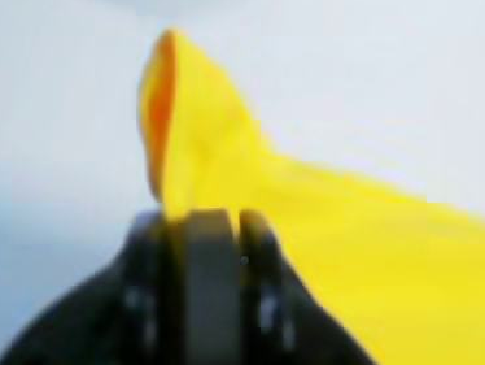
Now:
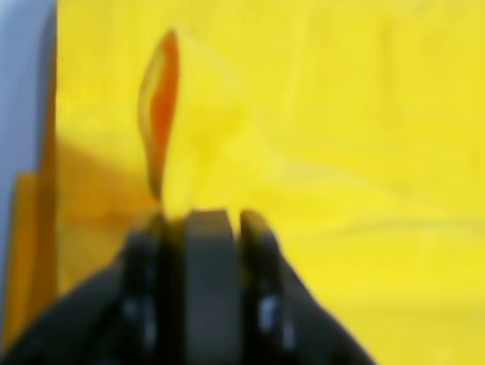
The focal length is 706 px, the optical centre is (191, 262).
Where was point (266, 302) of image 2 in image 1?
on the gripper
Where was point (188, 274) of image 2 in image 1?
on the gripper
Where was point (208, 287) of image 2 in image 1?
on the gripper
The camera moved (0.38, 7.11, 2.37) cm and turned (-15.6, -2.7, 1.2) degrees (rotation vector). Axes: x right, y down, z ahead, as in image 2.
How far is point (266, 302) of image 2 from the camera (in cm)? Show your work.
In image 1: it moves with the camera, so can't triangulate
Depth ≈ 9.4 cm
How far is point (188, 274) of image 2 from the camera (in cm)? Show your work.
In image 1: it moves with the camera, so can't triangulate
Depth ≈ 9.7 cm
